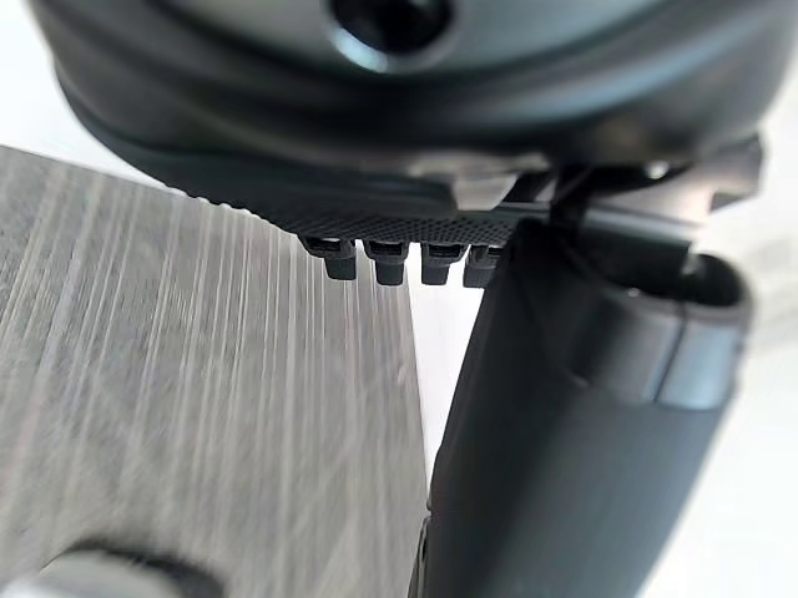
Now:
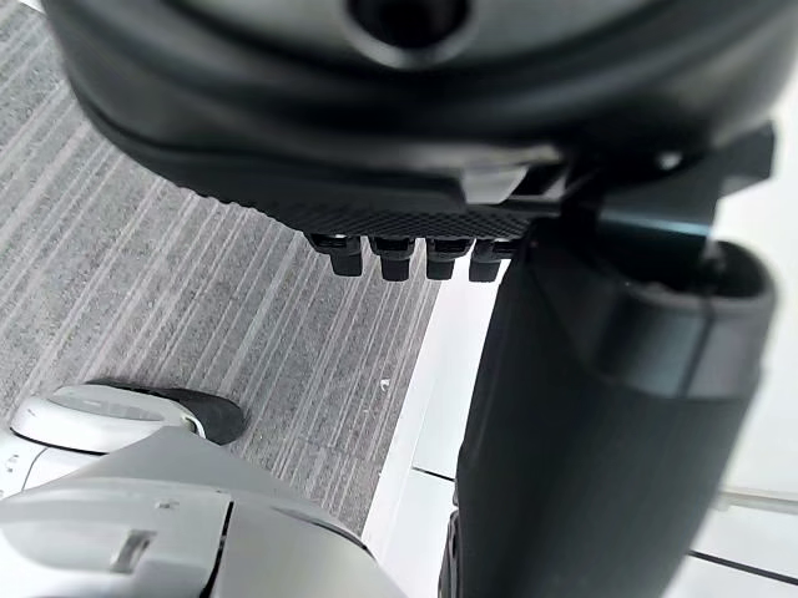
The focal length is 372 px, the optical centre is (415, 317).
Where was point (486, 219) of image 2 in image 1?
on the gripper
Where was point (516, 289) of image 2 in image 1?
on the gripper
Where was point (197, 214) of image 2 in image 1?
[216, 289]
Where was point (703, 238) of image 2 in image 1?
moved
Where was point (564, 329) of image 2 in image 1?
on the gripper
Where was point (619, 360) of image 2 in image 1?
on the gripper
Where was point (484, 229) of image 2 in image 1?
on the gripper
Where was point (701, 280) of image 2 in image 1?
on the gripper
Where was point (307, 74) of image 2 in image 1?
on the gripper
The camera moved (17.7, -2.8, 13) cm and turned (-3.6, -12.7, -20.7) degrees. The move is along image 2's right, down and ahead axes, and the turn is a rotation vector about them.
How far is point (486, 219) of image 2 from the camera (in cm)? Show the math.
Same point in image 1: it moves with the camera, so can't triangulate
Depth by eye ≈ 7.1 cm
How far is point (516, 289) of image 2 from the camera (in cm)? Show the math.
Same point in image 1: it moves with the camera, so can't triangulate
Depth by eye ≈ 6.0 cm
